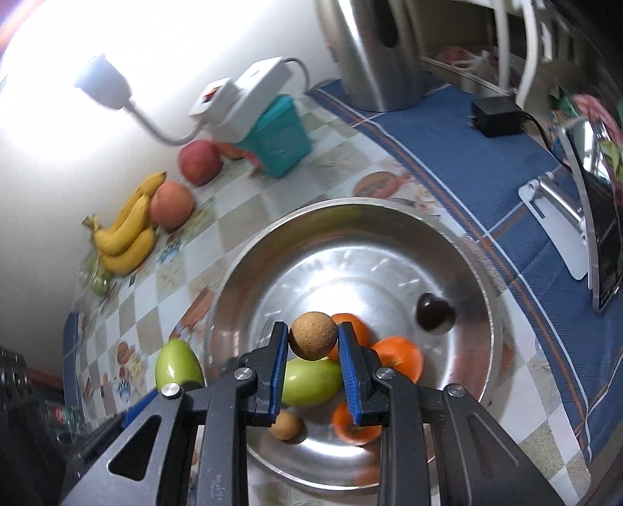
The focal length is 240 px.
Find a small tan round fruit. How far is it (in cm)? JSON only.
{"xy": [312, 338], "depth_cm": 11.5}
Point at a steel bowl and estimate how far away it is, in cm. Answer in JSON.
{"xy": [362, 257], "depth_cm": 20.6}
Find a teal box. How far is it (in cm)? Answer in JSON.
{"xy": [277, 139], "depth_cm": 24.3}
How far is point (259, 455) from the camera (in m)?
0.140
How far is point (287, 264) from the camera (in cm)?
22.5
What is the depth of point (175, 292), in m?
0.279
